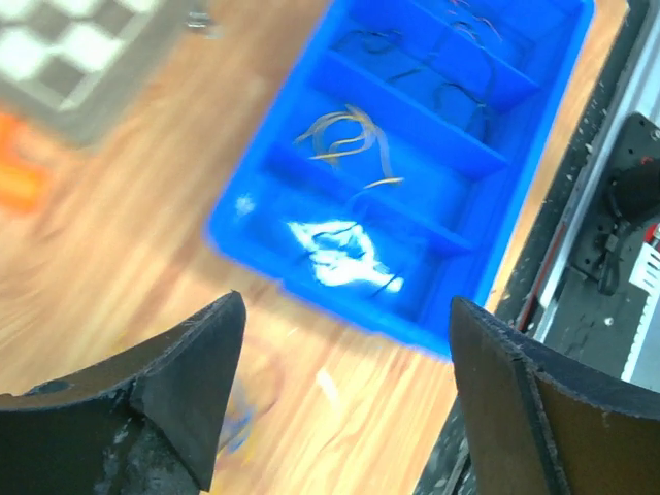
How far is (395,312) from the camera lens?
0.387m

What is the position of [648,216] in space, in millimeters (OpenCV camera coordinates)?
(312, -31, 421)

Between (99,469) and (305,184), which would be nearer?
(99,469)

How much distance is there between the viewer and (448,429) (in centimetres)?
39.5

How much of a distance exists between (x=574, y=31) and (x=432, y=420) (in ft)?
1.186

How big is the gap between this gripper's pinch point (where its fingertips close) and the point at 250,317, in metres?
0.229

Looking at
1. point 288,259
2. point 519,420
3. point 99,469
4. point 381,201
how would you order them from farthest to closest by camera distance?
point 288,259, point 381,201, point 519,420, point 99,469

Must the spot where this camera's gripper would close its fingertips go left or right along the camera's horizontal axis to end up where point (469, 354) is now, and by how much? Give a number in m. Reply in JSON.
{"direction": "right", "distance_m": 0.034}

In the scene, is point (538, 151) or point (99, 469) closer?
point (99, 469)

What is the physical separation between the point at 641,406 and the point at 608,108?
21.30 inches

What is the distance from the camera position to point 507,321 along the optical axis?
0.430 metres

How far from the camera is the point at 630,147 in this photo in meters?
0.468

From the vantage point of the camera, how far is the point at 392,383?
0.385 m

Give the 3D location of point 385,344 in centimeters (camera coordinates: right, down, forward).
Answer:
(4.8, 8.5, 38.8)

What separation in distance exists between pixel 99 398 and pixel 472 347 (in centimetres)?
9.0

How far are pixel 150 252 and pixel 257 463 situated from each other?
18.6 cm

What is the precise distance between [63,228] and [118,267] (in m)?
0.049

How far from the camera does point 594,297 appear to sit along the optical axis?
440 mm

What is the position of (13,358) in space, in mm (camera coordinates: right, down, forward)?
(-225, 79, 323)

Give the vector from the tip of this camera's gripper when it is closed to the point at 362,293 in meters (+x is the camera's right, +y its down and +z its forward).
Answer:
(0.023, 0.021, 0.234)

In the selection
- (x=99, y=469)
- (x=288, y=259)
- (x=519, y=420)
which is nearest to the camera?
(x=99, y=469)

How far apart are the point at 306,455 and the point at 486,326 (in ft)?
0.974

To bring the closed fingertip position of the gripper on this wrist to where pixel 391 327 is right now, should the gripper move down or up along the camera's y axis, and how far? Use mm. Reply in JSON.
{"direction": "down", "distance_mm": 36}

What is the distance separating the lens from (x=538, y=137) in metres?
0.350

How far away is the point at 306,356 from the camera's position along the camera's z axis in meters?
0.371

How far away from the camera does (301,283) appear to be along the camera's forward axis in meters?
0.293

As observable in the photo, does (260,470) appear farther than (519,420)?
Yes
